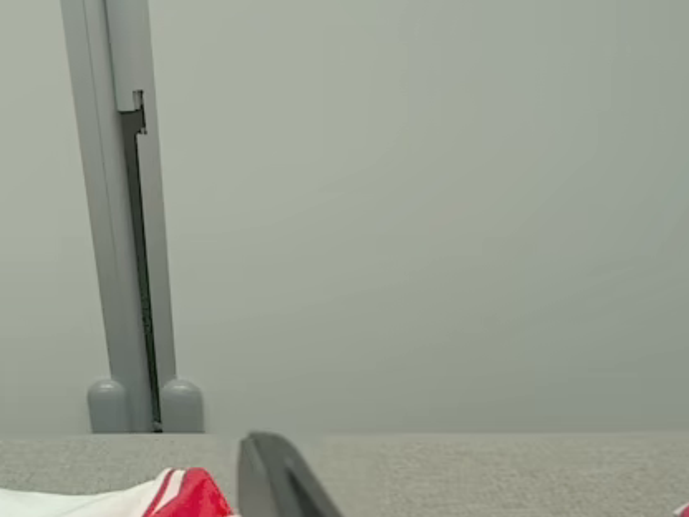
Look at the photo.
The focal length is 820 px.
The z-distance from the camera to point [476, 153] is 69.6 cm.
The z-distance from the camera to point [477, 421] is 77.3 cm.
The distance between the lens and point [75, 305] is 71.2 cm.
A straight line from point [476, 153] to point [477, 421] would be 23.2 cm long.
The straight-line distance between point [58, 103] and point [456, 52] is 30.2 cm.
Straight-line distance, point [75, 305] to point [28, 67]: 21.2 cm.
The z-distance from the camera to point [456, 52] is 67.1 cm.
